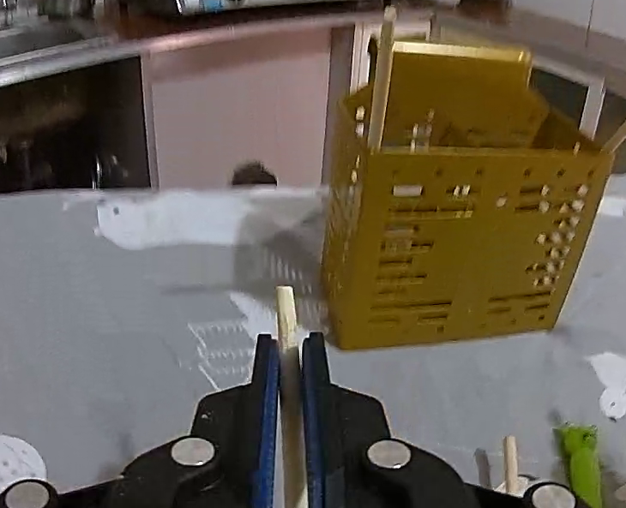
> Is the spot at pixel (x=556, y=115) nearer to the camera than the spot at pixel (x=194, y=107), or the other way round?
The spot at pixel (x=556, y=115)
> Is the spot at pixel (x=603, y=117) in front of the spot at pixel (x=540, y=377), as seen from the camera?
Nope
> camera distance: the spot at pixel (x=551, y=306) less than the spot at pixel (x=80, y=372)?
Nope
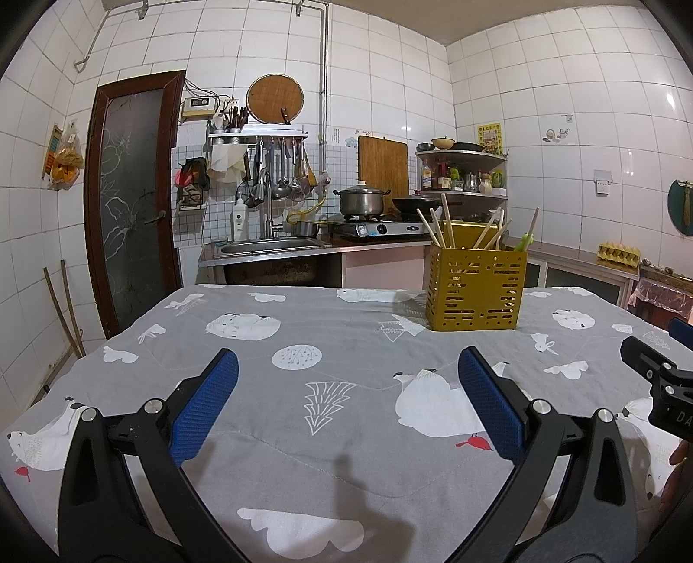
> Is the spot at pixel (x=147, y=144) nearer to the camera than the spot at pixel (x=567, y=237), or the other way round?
The spot at pixel (x=147, y=144)
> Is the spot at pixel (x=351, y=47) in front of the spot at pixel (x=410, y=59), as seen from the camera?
Yep
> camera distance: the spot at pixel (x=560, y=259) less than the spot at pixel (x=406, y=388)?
Nope
